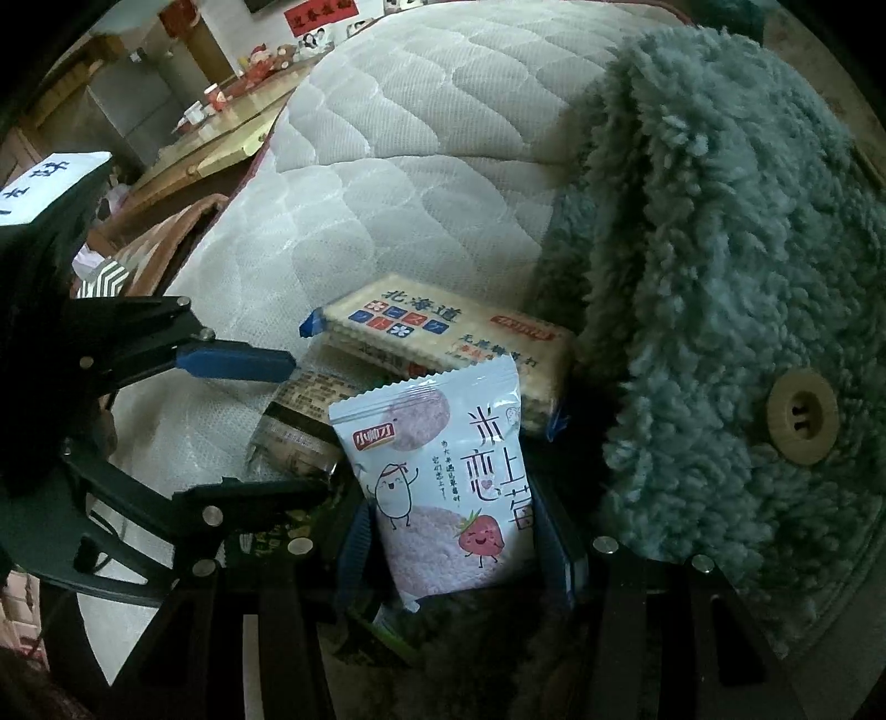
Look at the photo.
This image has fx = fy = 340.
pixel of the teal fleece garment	<720, 277>
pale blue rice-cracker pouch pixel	<443, 477>
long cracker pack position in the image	<443, 338>
